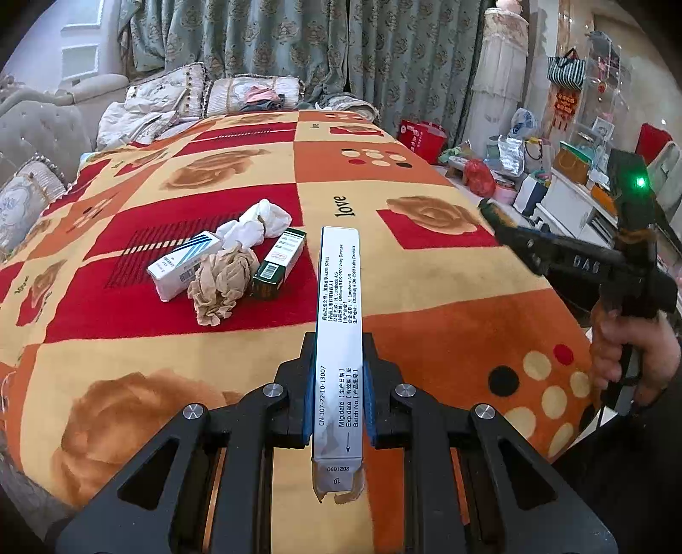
### Estimate depth: the white medicine carton @ (339, 333). Say it as you would aloud.
four inches

### Which of these two is further from the camera: the spot at pixel (368, 97), the spot at pixel (376, 208)?
the spot at pixel (368, 97)

### Is the spot at pixel (255, 407) nearer than 1 inch to the camera or not?
nope

### Camera-wise, the spot at pixel (265, 393) or the spot at pixel (306, 56), which is closer?
the spot at pixel (265, 393)

### What depth would a depth sensor at the camera report for the spot at pixel (306, 95)? Say it as you would aloud.
sixty inches

### Please verify whether the lens is less than 4 inches from the spot at pixel (284, 453).
nope

### Give the 3D distance separating the spot at pixel (376, 208) and the white medicine carton @ (339, 333). Say it as you would aloud.
eleven inches

